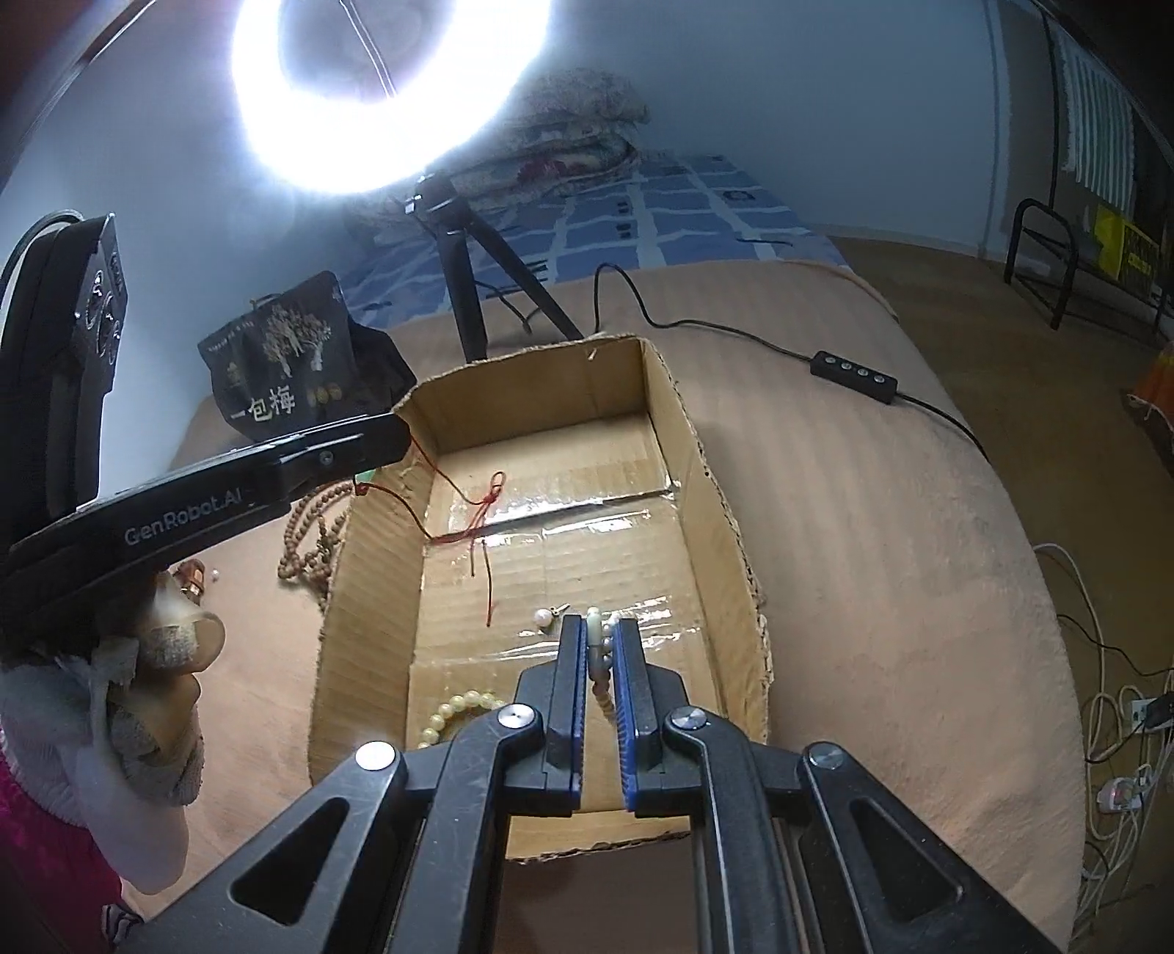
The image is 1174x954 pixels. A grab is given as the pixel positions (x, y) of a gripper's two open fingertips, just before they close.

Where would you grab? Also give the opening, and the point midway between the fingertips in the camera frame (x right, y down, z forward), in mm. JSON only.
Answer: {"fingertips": [[298, 575], [343, 522]], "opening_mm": 53, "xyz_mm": [-196, 27, 286]}

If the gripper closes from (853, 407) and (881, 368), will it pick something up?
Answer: Yes

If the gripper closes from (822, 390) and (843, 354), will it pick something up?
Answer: Yes

